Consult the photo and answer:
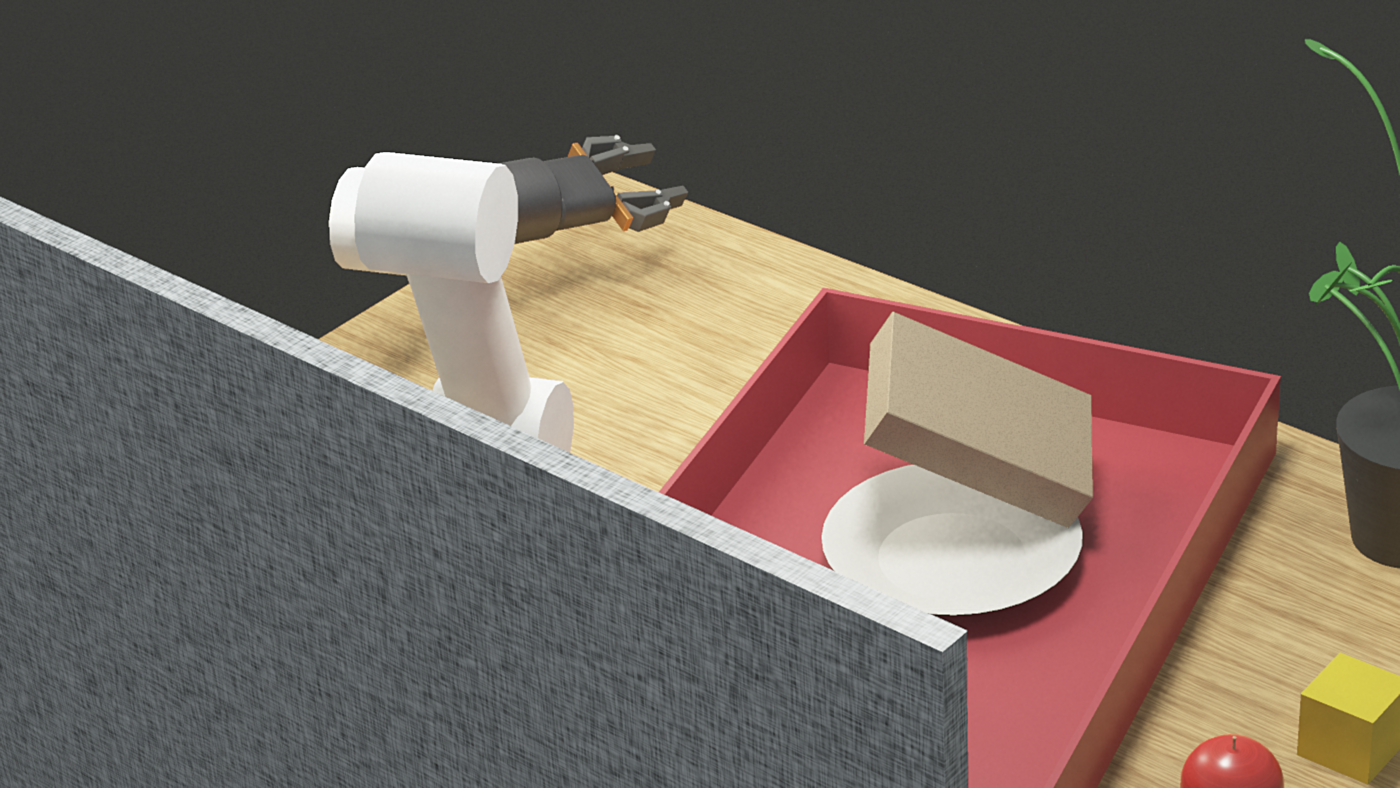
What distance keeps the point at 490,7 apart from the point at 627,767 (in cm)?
327.8

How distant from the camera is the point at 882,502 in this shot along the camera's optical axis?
242.6cm

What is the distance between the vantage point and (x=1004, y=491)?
7.714ft

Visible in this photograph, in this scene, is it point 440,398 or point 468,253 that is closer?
point 440,398

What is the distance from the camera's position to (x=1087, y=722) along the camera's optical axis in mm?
2097

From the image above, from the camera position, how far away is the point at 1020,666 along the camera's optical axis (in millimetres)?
2266

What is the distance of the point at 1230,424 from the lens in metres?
2.48

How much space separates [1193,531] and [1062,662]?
0.14 metres

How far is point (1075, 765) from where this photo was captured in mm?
2085

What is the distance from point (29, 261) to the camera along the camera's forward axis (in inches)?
73.96

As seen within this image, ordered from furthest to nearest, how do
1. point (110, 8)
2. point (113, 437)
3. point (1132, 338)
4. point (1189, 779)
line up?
point (110, 8) > point (1132, 338) > point (1189, 779) > point (113, 437)

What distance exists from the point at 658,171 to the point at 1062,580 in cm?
210.9

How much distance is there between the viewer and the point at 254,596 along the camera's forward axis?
1.89 meters

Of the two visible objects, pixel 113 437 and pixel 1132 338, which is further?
pixel 1132 338

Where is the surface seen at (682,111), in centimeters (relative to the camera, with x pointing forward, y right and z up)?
(452.9, -2.6, 42.1)

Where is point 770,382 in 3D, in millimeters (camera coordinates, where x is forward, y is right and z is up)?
(2510, 58, 9)

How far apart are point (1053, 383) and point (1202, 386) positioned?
136 mm
